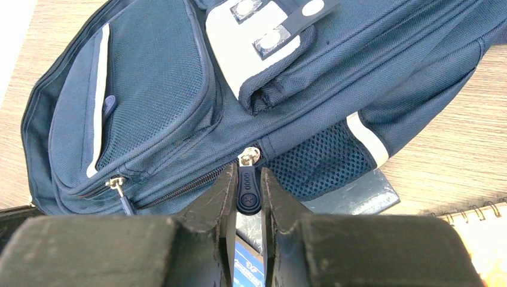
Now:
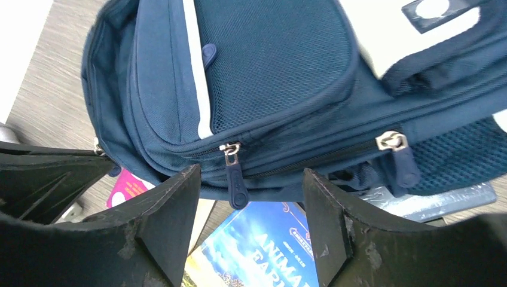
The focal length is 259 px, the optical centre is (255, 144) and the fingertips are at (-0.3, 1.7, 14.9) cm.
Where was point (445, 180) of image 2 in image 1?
[316, 188]
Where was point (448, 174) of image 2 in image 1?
[318, 182]
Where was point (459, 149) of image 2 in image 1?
[324, 157]
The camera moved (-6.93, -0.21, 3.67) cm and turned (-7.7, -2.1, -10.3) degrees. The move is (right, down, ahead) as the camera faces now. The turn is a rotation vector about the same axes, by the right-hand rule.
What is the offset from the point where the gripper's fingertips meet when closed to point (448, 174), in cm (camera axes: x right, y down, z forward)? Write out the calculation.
Same point in image 1: (318, 182)
Lens distortion: small
With the camera's turn undone = (318, 182) rotated by (7.7, 2.1, 10.3) degrees = (322, 159)
Disparity in x = 322 − 448 = -126 px
Pixels from centre = 322 − 255 = 67 px
Depth = (focal length × move right − pixels from centre × move ahead) ÷ disparity = (259 × (-6.93) − 67 × 3.67) ÷ (-126) = (-1794.87 − 245.89) ÷ (-126) = -2040.76 ÷ (-126) = 16.2 cm
Right of the camera ≈ 12.3 cm
Down from the camera ≈ 1.9 cm
From the fingertips = (right, down, depth) − fingertips = (12.3, 1.9, 16.2) − (-0.3, 1.7, 14.9) = (12.6, 0.2, 1.3) cm
Between the fingers? no
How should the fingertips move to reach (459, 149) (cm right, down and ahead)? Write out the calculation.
Same point in image 1: (324, 157)
Lens distortion: small
With the camera's turn undone = (324, 157) rotated by (7.7, 2.1, 10.3) degrees = (334, 135)
Disparity in x = 334 − 459 = -125 px
Pixels from centre = 334 − 255 = 79 px
Depth = (focal length × move right − pixels from centre × move ahead) ÷ disparity = (259 × (-6.93) − 79 × 3.67) ÷ (-125) = (-1794.87 − 289.93) ÷ (-125) = -2084.8 ÷ (-125) = 16.7 cm
Right of the camera ≈ 13.4 cm
Down from the camera ≈ 0.3 cm
From the fingertips = (right, down, depth) − fingertips = (13.4, 0.3, 16.7) − (-0.3, 1.7, 14.9) = (13.7, -1.4, 1.8) cm
Between the fingers? no
